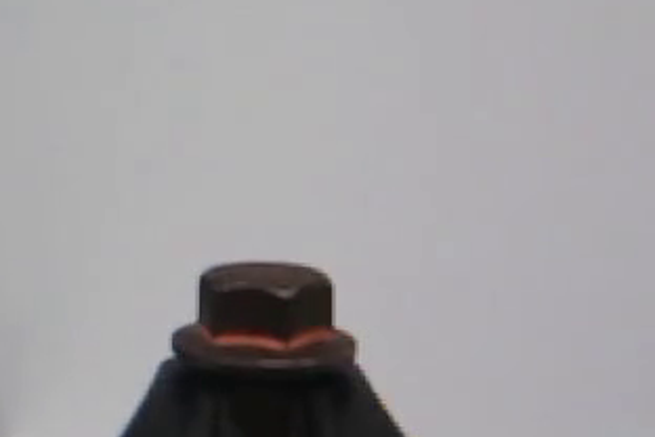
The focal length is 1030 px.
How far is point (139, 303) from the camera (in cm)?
79.1
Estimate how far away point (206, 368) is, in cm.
10.5
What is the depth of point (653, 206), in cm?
61.3
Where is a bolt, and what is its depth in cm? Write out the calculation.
Position in the image: (265, 316)
Edge pixels: (198, 301), (332, 301)
Size in pixels = 332 - 198 = 134 px
Physical size ≈ 1.4 cm
Distance from the camera = focal length × physical size / size in pixels = 1030 × 1.4 / 134 = 10.8 cm
